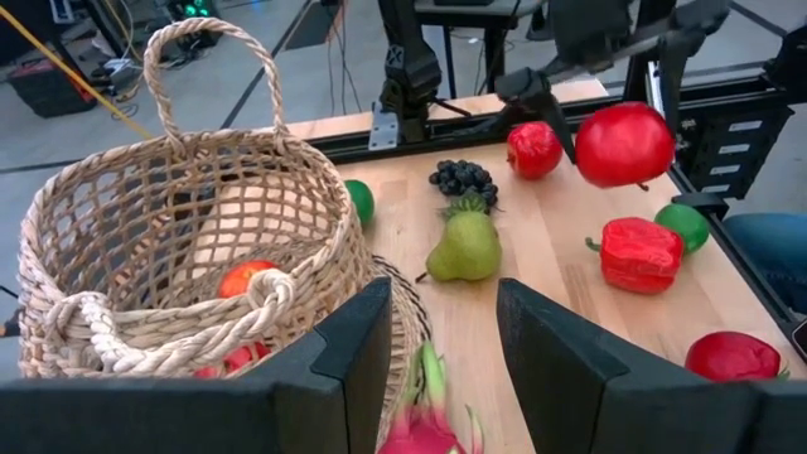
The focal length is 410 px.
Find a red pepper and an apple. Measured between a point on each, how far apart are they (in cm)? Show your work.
Red pepper: pixel (642, 252), depth ≈ 41.6 cm
Apple: pixel (626, 144), depth ≈ 34.5 cm
Difference across the image ≈ 11.1 cm
Depth difference = 41.6 - 34.5 = 7.1 cm
Straight-line distance = √(difference across the image² + depth difference²) = √(11.1² + 7.1²) = 13.2 cm
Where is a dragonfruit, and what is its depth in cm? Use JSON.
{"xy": [423, 428], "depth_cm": 32.0}
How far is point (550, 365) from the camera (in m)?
0.07
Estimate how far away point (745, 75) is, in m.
0.68
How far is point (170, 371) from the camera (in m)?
0.16
